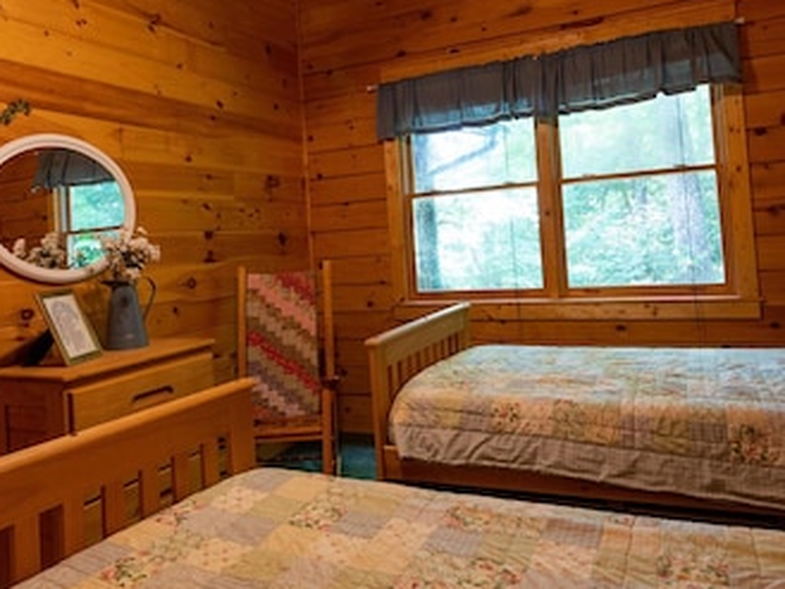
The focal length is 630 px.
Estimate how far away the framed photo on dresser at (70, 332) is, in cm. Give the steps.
Endpoints: (56, 291), (83, 361)
Physical size ≈ 26.2 cm
Size in pixels = √((83 - 56)² + (361 - 291)²) = 75 px
Distance from the camera = focal length · physical size / size in pixels = 630 · 26.2 / 75 = 220.1 cm
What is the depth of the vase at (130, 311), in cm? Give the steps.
Endpoints: (126, 279), (126, 351)
Physical size ≈ 27.3 cm
Size in pixels = 351 - 279 = 72 px
Distance from the camera = focal length · physical size / size in pixels = 630 · 27.3 / 72 = 238.9 cm
